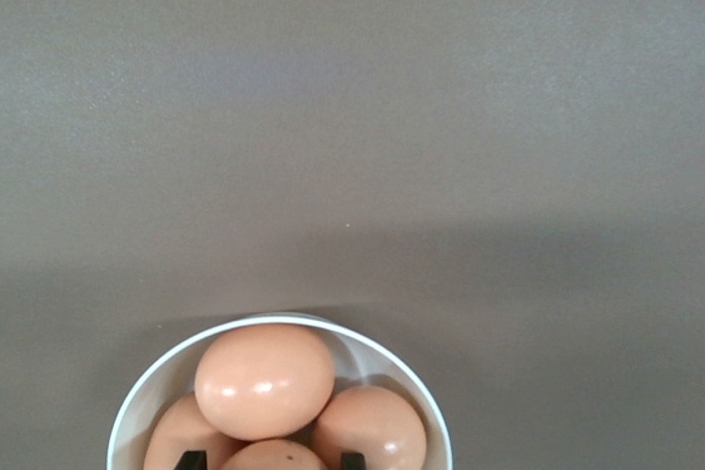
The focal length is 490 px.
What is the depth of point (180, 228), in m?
0.191
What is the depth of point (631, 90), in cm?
18.1
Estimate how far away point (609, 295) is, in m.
0.202
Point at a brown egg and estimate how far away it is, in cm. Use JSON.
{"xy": [370, 420], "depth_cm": 16.9}
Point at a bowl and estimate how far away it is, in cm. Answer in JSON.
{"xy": [363, 362], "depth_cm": 19.6}
